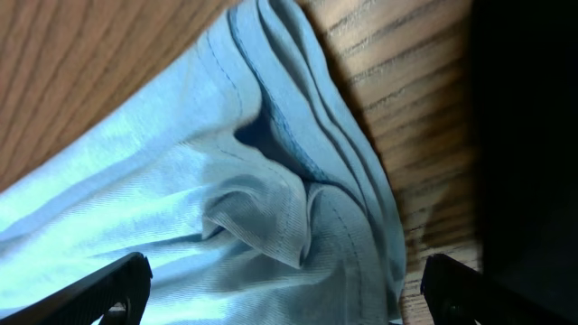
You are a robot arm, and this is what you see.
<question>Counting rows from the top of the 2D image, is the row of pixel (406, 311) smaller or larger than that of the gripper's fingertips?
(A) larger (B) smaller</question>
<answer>A</answer>
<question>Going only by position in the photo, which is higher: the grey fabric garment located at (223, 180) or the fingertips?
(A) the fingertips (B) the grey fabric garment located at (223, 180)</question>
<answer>B</answer>
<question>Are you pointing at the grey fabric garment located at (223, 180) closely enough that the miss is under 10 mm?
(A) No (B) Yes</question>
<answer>A</answer>
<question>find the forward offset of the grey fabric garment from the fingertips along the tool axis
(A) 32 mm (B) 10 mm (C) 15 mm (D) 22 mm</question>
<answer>A</answer>
